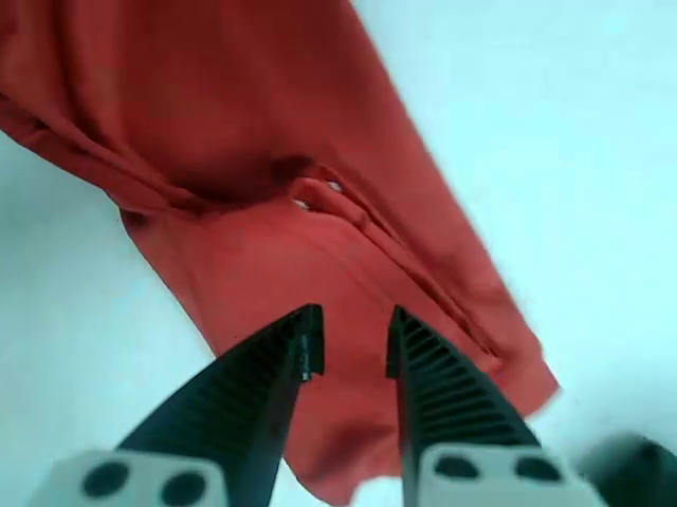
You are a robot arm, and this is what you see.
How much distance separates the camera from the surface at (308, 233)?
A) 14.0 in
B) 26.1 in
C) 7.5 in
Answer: C)
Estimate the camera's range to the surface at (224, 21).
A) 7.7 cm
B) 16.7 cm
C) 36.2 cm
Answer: B)
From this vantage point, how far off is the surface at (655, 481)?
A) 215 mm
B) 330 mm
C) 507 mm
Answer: A)
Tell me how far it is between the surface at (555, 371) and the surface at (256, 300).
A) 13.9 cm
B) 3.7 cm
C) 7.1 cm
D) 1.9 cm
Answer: A)
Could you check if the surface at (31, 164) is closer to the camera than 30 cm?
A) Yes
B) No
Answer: A)
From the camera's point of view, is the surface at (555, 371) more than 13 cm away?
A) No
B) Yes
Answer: B)
